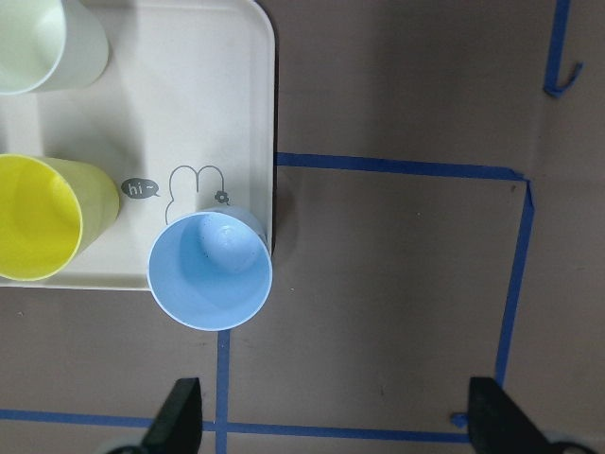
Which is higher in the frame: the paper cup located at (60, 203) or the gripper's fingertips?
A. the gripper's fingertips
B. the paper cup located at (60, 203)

B

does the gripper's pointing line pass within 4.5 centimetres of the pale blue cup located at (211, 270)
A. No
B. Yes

A

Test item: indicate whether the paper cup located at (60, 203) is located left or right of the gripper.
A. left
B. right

A

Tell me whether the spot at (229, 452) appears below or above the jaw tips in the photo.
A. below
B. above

A

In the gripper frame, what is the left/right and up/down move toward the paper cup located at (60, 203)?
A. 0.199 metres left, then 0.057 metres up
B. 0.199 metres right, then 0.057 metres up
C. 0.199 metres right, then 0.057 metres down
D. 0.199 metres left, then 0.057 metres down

A

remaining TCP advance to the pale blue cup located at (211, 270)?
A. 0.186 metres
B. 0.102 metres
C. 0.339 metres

A

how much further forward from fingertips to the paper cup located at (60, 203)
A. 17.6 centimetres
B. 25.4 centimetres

A

